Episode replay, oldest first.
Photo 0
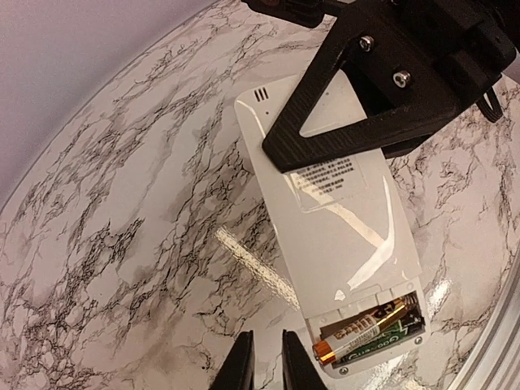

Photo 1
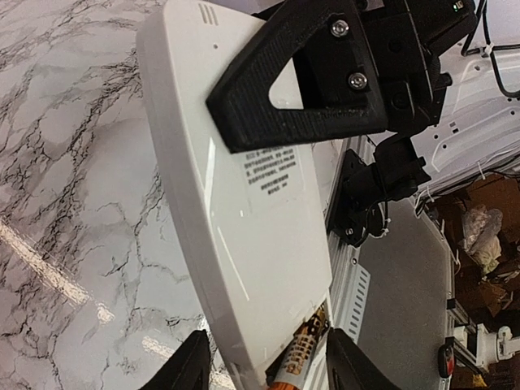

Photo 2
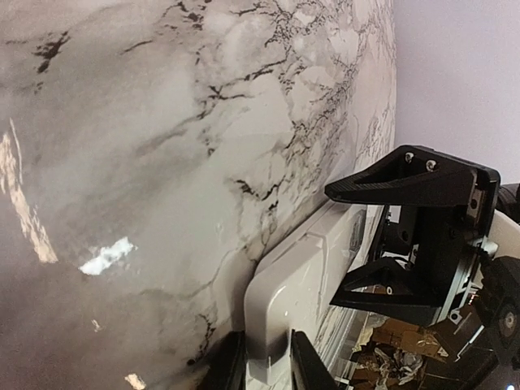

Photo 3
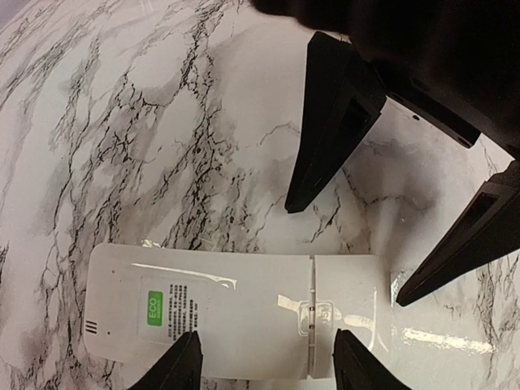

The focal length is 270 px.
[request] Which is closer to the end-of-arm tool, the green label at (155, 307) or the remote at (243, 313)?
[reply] the remote
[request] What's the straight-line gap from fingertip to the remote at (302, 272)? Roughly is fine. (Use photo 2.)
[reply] about 3 centimetres
